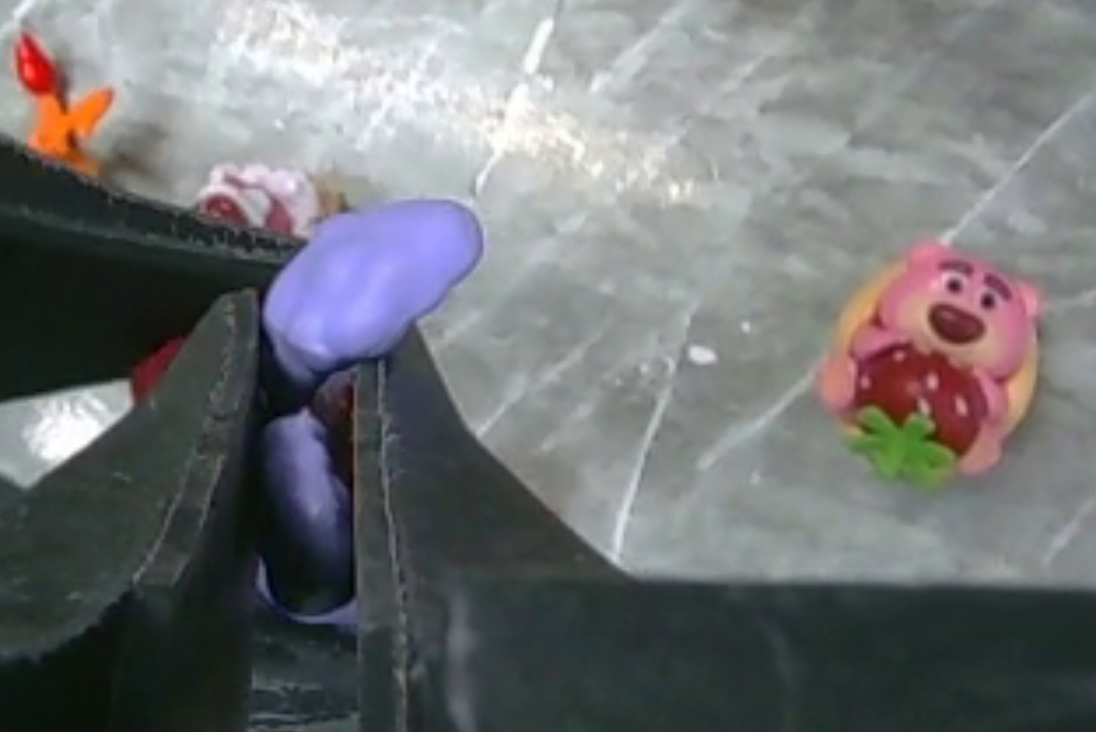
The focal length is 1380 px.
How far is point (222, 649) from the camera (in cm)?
8.9
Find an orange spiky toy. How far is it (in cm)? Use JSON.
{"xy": [68, 120], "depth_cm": 45.4}
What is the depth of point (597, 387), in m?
0.42
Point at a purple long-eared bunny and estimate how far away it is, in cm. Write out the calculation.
Pixel: (372, 271)
Edges: (263, 586), (399, 204)
Apparent size = sqrt((399 - 263)^2 + (586 - 204)^2) = 405 px
Actual size ≈ 3.6 cm
Depth = focal length * actual size / apparent size = 1380 * 3.6 / 405 = 12.3 cm
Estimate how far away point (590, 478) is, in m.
0.41
